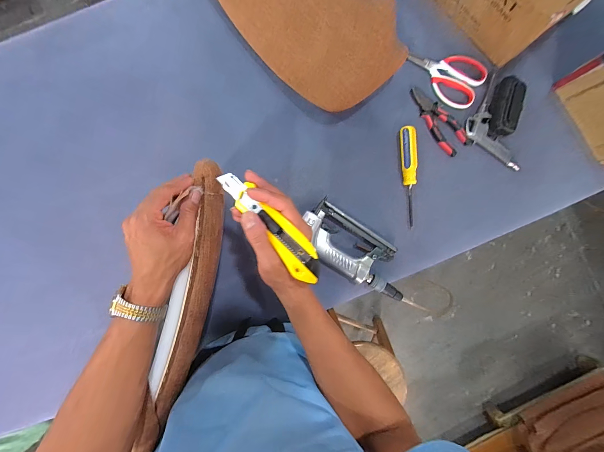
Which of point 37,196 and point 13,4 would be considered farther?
point 13,4

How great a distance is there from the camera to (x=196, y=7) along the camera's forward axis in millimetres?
561

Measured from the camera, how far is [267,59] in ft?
1.763

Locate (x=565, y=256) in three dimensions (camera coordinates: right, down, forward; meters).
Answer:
(1.222, 0.144, 1.294)

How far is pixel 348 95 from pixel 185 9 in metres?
0.380

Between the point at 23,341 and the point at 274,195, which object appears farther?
the point at 23,341

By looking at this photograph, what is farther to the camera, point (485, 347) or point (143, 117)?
point (485, 347)

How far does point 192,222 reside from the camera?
1.144 feet

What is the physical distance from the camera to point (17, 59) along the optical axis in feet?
1.821

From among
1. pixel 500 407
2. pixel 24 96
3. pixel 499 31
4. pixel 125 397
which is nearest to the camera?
pixel 125 397

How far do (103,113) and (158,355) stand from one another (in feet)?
1.708

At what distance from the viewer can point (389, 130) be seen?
0.564 m

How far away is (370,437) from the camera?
1.039 ft

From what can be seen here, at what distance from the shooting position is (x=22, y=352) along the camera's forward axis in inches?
23.26

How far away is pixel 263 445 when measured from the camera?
0.238 m

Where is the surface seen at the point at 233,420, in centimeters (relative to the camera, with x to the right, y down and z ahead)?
(-6.8, 19.2, 27.5)

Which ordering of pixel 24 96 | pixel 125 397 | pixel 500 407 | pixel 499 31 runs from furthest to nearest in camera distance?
pixel 500 407 → pixel 24 96 → pixel 499 31 → pixel 125 397

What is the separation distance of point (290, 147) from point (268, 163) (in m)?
0.056

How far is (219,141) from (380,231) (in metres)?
0.389

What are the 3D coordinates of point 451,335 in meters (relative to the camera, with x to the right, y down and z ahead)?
(0.697, 0.513, 1.301)

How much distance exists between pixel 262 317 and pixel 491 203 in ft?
1.736

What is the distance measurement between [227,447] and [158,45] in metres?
0.687

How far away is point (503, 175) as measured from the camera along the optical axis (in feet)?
1.859
